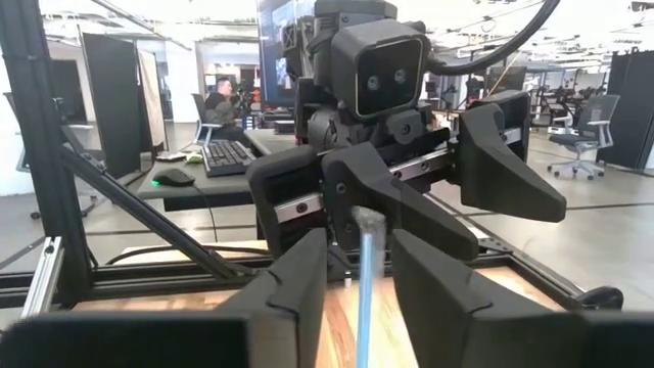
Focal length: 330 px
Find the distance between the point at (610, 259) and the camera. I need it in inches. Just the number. 99.3
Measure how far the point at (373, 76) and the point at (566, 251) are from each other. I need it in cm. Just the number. 313.1
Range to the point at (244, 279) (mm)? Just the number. 548
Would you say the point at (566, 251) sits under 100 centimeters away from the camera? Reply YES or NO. NO
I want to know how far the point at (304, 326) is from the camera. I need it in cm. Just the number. 6.5
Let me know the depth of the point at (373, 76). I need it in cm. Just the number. 19.0
